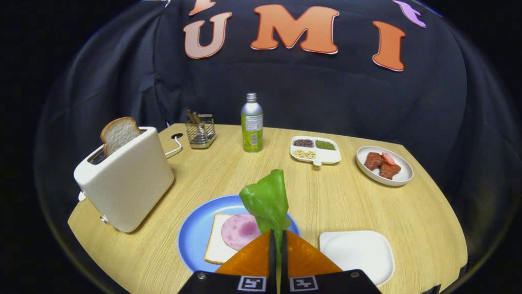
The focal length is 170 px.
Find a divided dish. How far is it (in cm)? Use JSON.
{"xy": [316, 150], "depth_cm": 52.2}
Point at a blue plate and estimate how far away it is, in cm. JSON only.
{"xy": [195, 234], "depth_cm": 23.7}
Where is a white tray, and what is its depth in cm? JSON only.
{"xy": [359, 254], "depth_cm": 22.0}
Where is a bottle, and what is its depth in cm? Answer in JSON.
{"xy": [252, 124], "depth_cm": 46.5}
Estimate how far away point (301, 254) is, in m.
0.10
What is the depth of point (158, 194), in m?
0.30
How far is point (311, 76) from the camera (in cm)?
60.8
